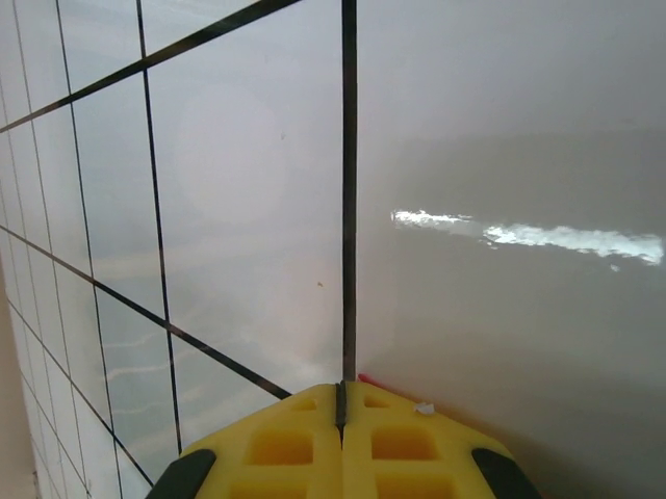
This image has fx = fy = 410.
**Give me the range from the camera to the point at [26, 232].**
14.4 in

**Measure the straight-line distance from the point at [256, 282] to the point at [275, 231].**
0.7 in

**farther from camera: the point at [275, 231] or the point at [343, 409]?**
the point at [275, 231]

**If you measured straight from the point at [282, 373] to the point at [86, 325] with a ruler, what would you get?**
8.1 in

**How far away from the viewer does the point at [282, 373] sit?**
4.5 in

